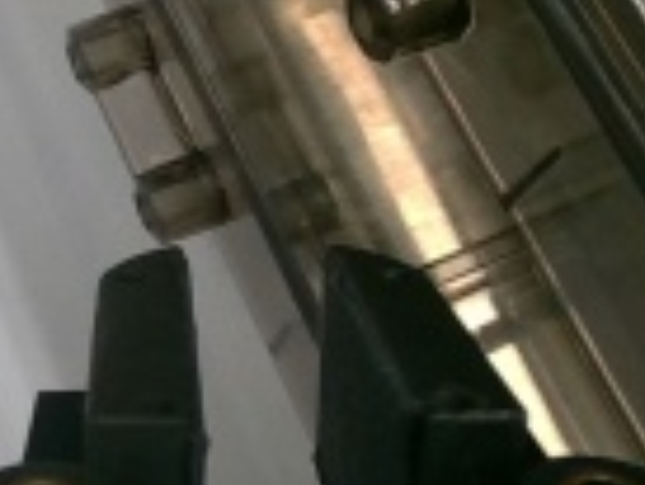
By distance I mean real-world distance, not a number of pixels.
**Question:** Any idea how far point 633,82 is from point 515,16?
**Answer:** 17 mm

**Question:** For the log: distance between point 77,181 and point 11,68?
**Answer:** 28 mm

**Question:** Quick one: depth of point 459,176?
**Answer:** 137 mm

**Question:** what is distance of point 633,82 to the camera
**Answer:** 100 mm

